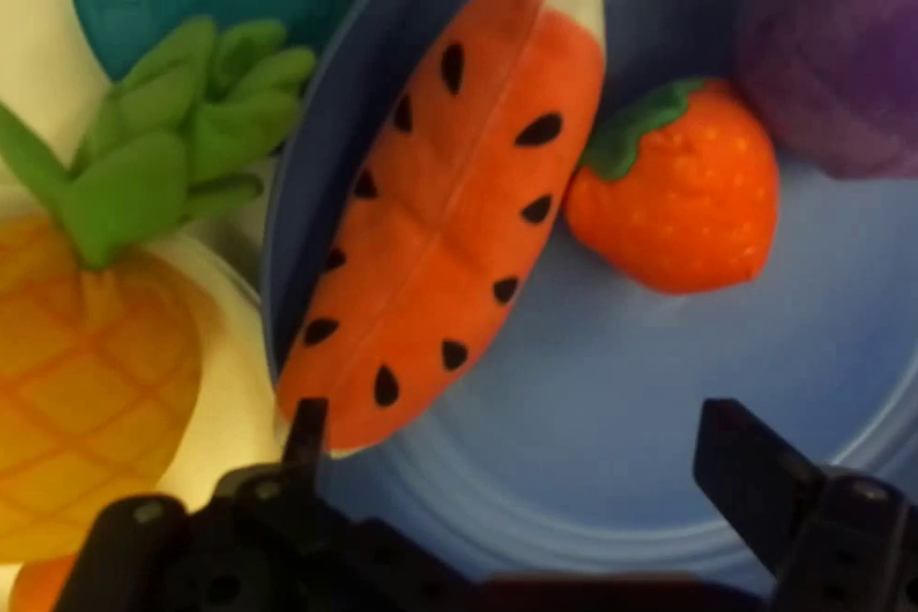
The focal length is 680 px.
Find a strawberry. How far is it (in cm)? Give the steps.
Location: (678, 195)
Endpoints: (645, 286), (718, 82)
Span in pixels = √((718 − 645)² + (286 − 82)²) = 217 px
Actual span ≈ 5.5 cm
Distance from the camera = focal length × actual span ÷ span in pixels = 680 × 5.5 ÷ 217 = 17.2 cm
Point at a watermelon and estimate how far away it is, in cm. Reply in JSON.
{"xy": [450, 214], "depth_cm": 17.0}
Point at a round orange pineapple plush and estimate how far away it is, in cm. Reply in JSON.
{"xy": [32, 399], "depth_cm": 15.5}
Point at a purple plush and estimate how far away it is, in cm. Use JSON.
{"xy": [849, 84], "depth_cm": 15.6}
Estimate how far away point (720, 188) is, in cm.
16.8
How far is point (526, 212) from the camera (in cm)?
16.9
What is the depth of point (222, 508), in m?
0.116
